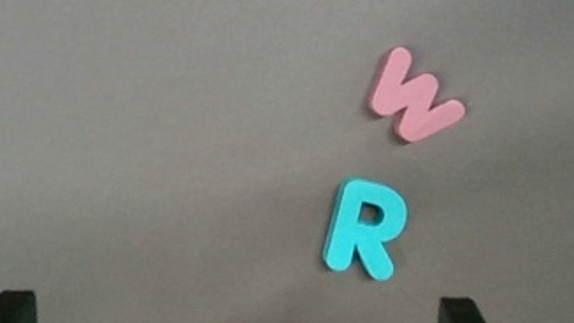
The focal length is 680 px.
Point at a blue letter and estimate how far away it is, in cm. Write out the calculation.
Location: (351, 236)
Edges: (333, 220), (397, 236)
Size in pixels = sqrt((397 - 333)^2 + (236 - 220)^2) = 66 px
Actual size ≈ 2.5 cm
Distance from the camera = focal length * actual size / size in pixels = 680 * 2.5 / 66 = 25.8 cm
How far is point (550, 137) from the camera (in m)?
0.260
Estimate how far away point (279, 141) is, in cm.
25.1
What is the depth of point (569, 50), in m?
0.259
